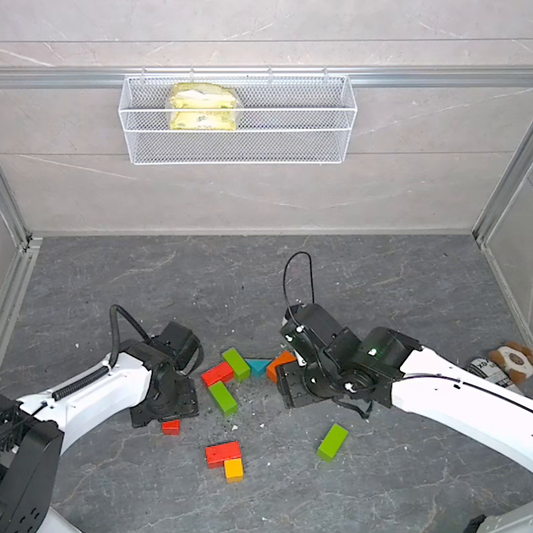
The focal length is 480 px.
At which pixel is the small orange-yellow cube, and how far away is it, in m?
(234, 470), 0.836 m
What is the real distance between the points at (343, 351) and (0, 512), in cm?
41.0
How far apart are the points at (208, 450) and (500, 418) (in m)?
0.517
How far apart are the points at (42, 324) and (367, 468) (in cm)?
73.0
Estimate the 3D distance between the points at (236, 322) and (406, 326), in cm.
37.3
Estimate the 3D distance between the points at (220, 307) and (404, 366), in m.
0.597
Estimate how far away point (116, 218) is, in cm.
123.7
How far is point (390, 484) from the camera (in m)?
0.847
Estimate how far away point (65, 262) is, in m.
1.182
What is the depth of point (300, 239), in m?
1.228
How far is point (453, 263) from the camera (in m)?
1.180
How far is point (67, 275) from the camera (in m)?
1.153
